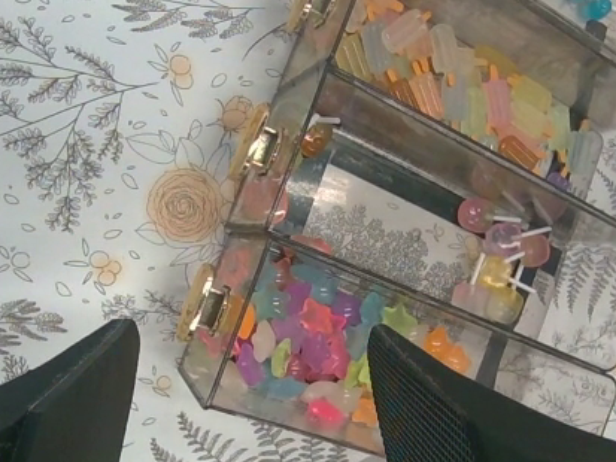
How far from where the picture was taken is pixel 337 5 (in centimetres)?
28.3

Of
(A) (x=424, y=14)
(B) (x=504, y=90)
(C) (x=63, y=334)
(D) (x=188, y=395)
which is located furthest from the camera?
(B) (x=504, y=90)

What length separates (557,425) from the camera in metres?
0.086

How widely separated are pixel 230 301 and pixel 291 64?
0.131 metres

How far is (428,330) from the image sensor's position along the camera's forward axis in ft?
1.166

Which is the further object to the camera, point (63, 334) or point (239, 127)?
point (239, 127)

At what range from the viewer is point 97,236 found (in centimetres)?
28.2

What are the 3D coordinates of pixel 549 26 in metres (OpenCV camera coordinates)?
(0.136, -0.116, 0.350)

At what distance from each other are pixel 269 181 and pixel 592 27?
26.5cm

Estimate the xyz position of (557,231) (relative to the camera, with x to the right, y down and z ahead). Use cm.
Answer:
(15.5, 0.1, 38.1)

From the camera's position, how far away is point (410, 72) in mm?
340

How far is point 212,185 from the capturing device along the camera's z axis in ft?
1.004

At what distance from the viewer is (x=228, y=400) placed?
0.262 meters

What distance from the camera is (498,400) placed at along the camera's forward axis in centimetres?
9.5

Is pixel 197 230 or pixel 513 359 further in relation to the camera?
pixel 513 359

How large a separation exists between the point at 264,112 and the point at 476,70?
14.9 cm

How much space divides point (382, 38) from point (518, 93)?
98 mm

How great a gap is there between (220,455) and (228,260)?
4.29 inches

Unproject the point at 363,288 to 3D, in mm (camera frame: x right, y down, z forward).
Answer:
(31, 33, 334)

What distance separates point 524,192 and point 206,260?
0.179 metres

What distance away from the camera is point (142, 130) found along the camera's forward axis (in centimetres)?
29.1

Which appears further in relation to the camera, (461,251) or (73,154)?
(461,251)

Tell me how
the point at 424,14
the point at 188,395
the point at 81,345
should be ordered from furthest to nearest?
1. the point at 424,14
2. the point at 188,395
3. the point at 81,345
